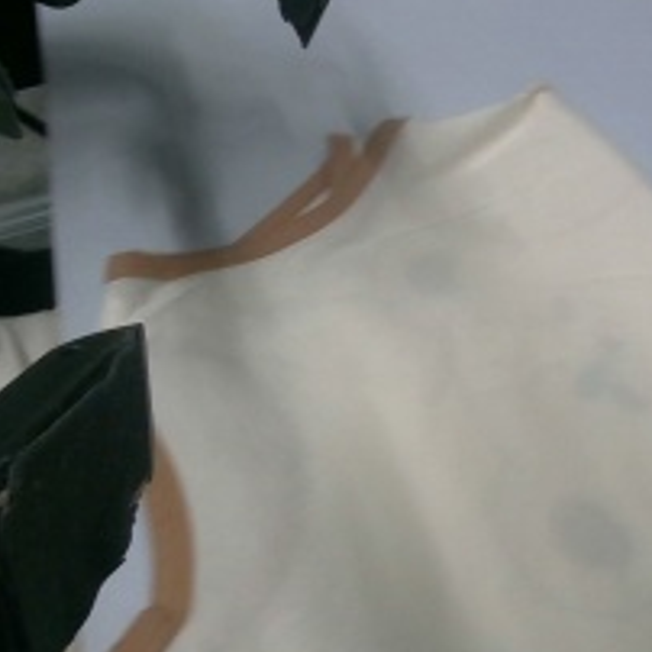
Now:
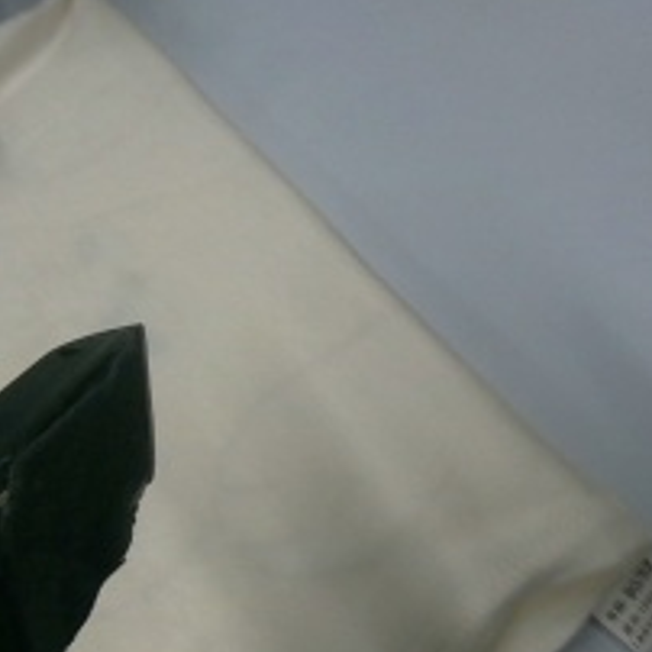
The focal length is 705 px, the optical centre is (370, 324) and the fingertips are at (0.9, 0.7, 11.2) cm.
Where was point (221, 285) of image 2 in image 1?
out of view
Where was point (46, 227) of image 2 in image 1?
[531, 284]
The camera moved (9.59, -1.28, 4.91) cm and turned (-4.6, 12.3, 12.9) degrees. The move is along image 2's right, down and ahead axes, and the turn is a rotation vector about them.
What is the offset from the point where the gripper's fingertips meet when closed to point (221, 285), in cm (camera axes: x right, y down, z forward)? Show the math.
Match in image 1: out of view, so can't triangulate
Estimated depth ≈ 20.0 cm
Right of the camera = (x − centre x) × depth / focal length = (221 − 370) × 20.0 / 705 = -4.2 cm
Down from the camera = (y − centre y) × depth / focal length = (285 − 324) × 20.0 / 705 = -1.1 cm
From the fingertips = (right, down, depth) − fingertips = (-4.2, -1.1, 20.0) − (0.9, 0.7, 11.2) = (-5.1, -1.8, 8.8) cm
Between the fingers? no
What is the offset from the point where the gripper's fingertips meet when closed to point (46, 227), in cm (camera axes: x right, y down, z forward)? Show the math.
Match in image 1: (531, 284)
Lens distortion: small
With the camera's turn undone = (531, 284) rotated by (4.6, -12.3, -12.9) degrees = (360, 211)
Disparity in x = 360 − 46 = 314 px
Pixels from centre = 360 − 370 = -10 px
Depth = (focal length × move right − pixels from centre × move ahead) / disparity = (705 × 9.59 − (-10) × 4.91) / 314 = (6760.95 − (-49.1)) / 314 = 6810.05 / 314 = 21.7 cm
Right of the camera = (x − centre x) × depth / focal length = (46 − 370) × 21.7 / 705 = -10.0 cm
Down from the camera = (y − centre y) × depth / focal length = (227 − 324) × 21.7 / 705 = -3.0 cm
From the fingertips = (right, down, depth) − fingertips = (-10.0, -3.0, 21.7) − (0.9, 0.7, 11.2) = (-10.9, -3.7, 10.5) cm
Between the fingers? no
